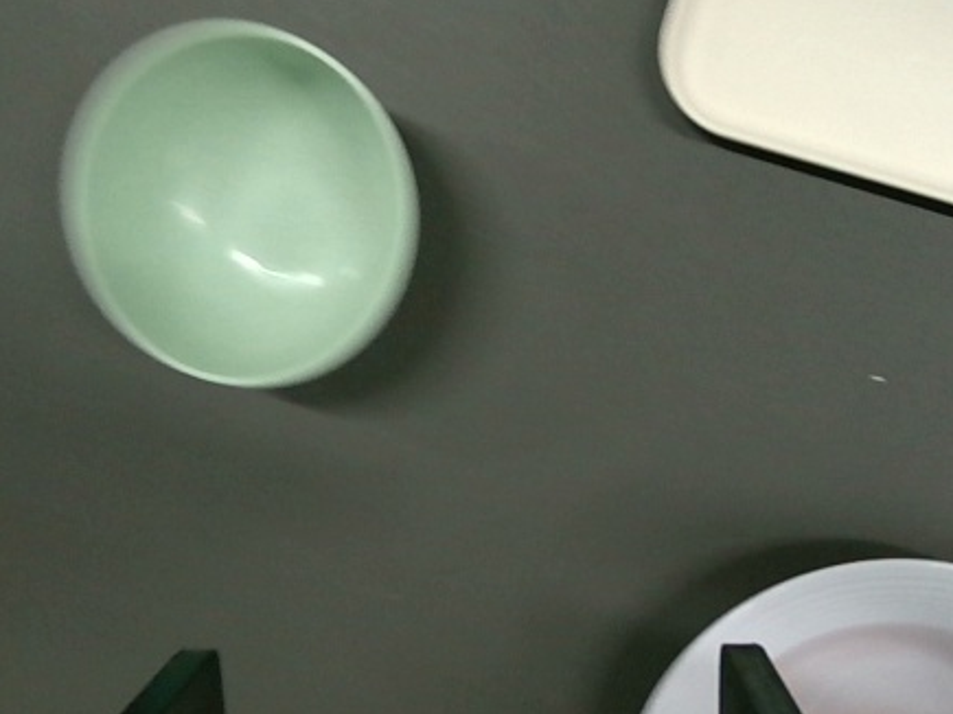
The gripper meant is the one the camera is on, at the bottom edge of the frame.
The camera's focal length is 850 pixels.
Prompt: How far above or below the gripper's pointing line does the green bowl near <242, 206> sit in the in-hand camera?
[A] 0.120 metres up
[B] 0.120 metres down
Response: [A] 0.120 metres up

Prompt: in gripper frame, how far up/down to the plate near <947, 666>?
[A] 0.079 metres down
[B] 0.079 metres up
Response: [A] 0.079 metres down

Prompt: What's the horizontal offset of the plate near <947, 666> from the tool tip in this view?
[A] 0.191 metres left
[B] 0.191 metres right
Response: [B] 0.191 metres right

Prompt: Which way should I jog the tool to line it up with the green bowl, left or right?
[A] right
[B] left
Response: [B] left

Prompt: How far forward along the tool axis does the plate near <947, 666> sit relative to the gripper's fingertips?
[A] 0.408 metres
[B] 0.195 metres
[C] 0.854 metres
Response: [B] 0.195 metres

